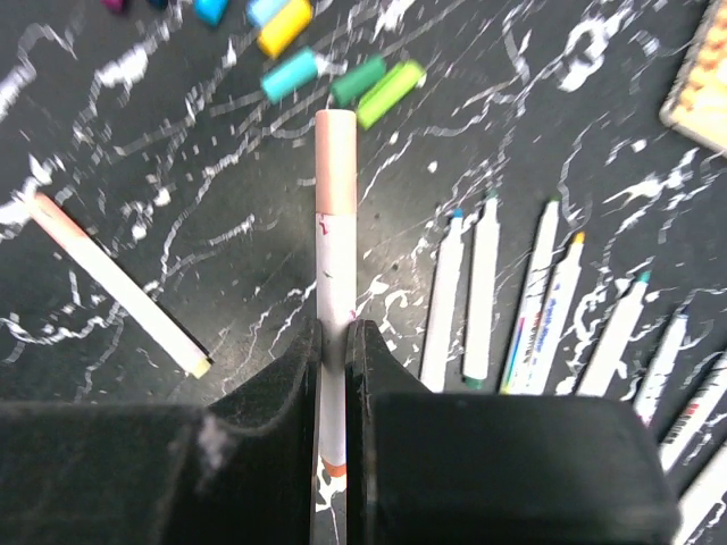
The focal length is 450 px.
**Question:** What's the z-distance of the spot at (543, 304) from the camera (mm)?
**Answer:** 258

**Question:** Give the depth of the spot at (626, 237) relative to the camera. (Unit: mm)
**Answer:** 263

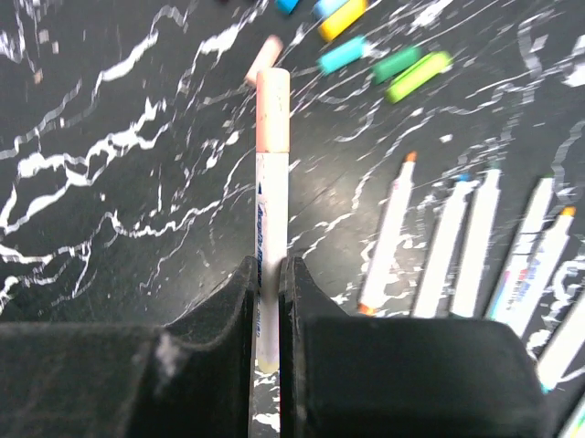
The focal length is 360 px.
**Question:** What's the z-distance of the spot at (51, 58) from the camera (mm)?
**Answer:** 253

**Question:** Give the depth of the spot at (549, 288) relative to the camera. (Unit: mm)
**Answer:** 243

